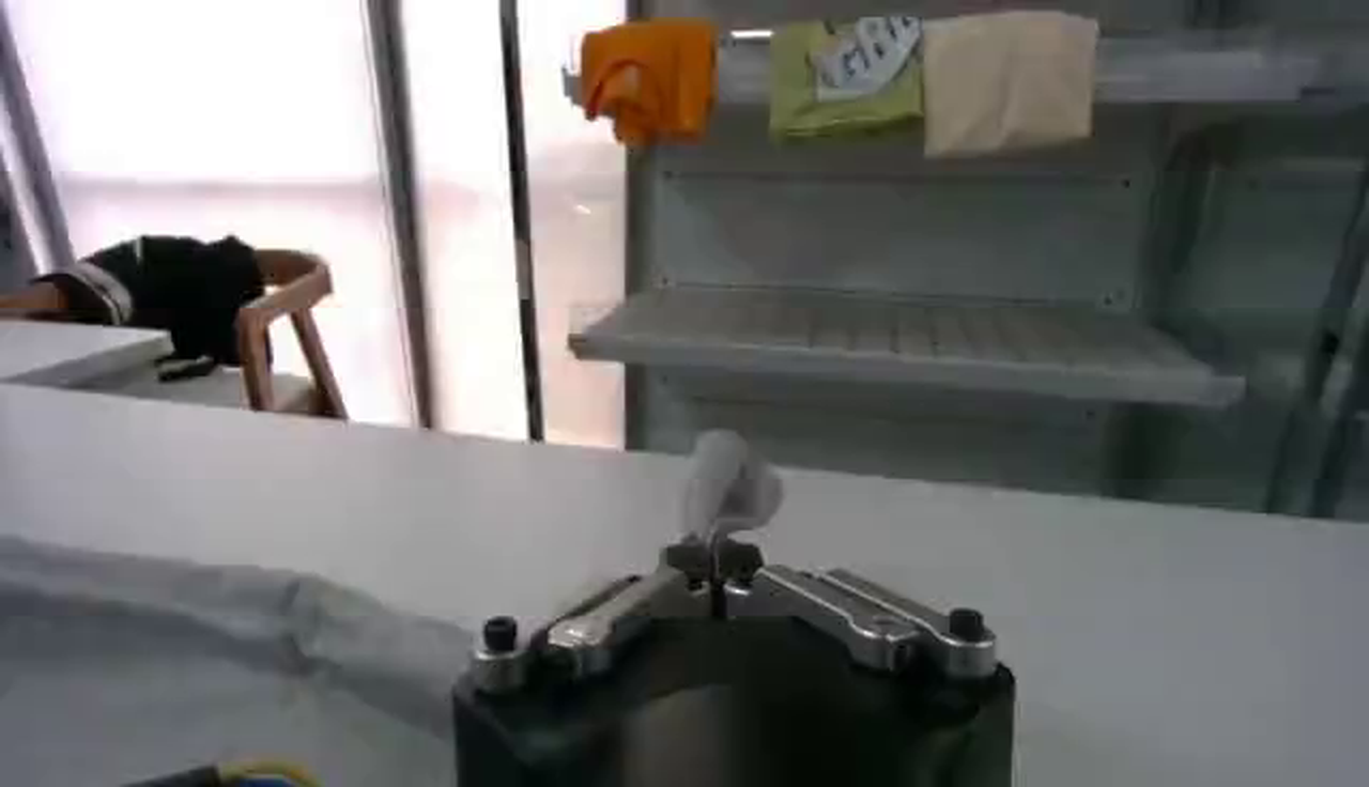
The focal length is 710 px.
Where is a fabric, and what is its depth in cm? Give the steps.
Location: (1006, 60)
Edge pixels: (925, 85), (1092, 81)
Apparent size = √((1092 − 925)² + (85 − 81)²) = 167 px
True size ≈ 18.8 cm
Depth = focal length × true size ÷ apparent size = 710 × 18.8 ÷ 167 = 79.9 cm
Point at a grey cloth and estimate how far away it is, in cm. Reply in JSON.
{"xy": [178, 666], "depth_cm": 29.8}
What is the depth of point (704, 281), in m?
1.381
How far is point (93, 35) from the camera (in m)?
1.838
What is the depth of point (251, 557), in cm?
37.8
